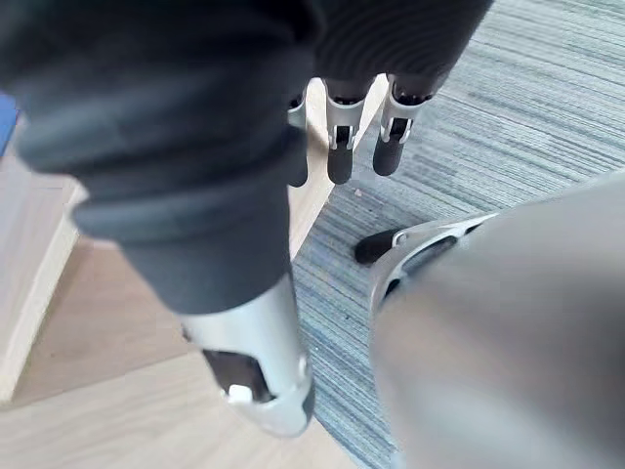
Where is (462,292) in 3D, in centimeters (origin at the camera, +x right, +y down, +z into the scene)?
(6.3, 1.9, 11.6)

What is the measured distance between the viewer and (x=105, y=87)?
1.55 inches

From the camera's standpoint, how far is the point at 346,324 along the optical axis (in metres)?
0.608

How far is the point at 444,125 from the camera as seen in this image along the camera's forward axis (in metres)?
0.565

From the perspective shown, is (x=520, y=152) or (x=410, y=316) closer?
(x=410, y=316)

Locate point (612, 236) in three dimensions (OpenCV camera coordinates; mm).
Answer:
(106, -3, 100)

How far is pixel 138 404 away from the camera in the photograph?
1.184ft

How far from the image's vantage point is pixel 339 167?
21.7 cm

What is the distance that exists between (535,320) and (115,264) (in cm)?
63.1

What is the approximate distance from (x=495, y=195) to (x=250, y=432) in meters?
0.561

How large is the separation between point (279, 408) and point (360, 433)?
0.619m

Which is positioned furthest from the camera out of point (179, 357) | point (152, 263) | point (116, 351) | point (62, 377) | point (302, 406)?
point (179, 357)

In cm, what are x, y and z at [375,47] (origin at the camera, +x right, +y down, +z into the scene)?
(1.6, -4.5, 6.7)

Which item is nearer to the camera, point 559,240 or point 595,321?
point 595,321

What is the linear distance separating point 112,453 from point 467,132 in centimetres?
69.9

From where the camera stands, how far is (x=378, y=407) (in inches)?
22.45

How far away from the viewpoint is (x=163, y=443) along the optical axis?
34.2cm

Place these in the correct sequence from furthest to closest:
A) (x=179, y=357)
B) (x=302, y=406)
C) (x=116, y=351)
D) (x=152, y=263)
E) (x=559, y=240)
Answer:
1. (x=179, y=357)
2. (x=116, y=351)
3. (x=559, y=240)
4. (x=302, y=406)
5. (x=152, y=263)

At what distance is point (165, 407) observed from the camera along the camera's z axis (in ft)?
1.246

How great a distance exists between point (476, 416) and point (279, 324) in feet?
0.214

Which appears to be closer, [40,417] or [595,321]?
[595,321]

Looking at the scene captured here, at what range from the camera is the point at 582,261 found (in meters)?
0.099

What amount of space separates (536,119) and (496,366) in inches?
23.65
